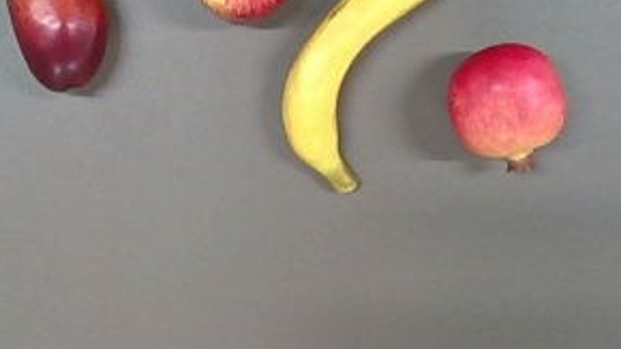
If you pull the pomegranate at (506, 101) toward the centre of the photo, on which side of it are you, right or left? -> Left
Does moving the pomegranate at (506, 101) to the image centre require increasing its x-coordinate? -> No
